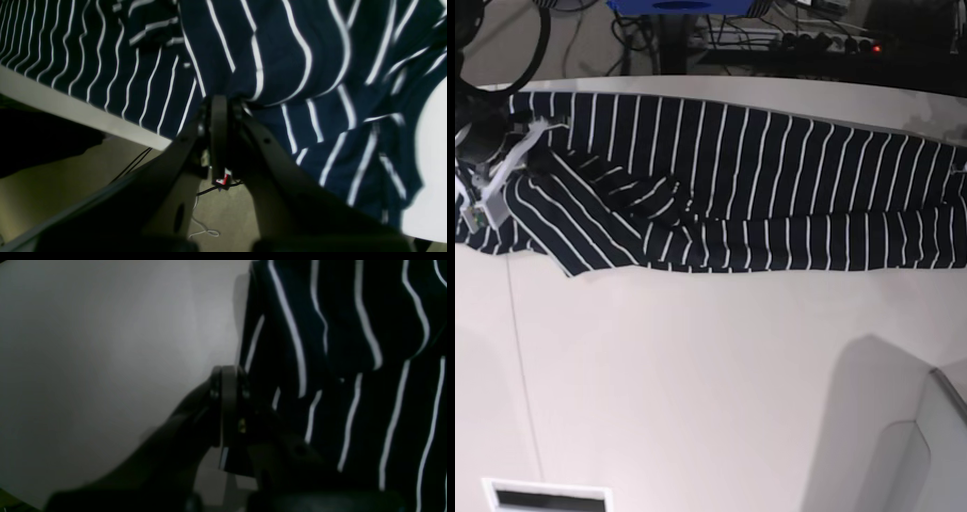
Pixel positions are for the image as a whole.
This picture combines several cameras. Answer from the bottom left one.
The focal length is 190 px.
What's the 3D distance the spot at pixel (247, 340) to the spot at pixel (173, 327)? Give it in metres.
Around 0.063 m.

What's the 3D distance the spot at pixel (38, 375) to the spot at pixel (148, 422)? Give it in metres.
Around 0.135 m.

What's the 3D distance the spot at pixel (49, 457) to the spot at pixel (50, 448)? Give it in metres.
Around 0.008 m.

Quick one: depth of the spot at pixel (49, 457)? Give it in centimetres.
18.4 cm from the camera.

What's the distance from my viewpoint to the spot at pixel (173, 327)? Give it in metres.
Approximately 0.156 m.

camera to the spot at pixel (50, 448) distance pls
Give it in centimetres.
The camera is 18.3 cm from the spot at pixel (50, 448).

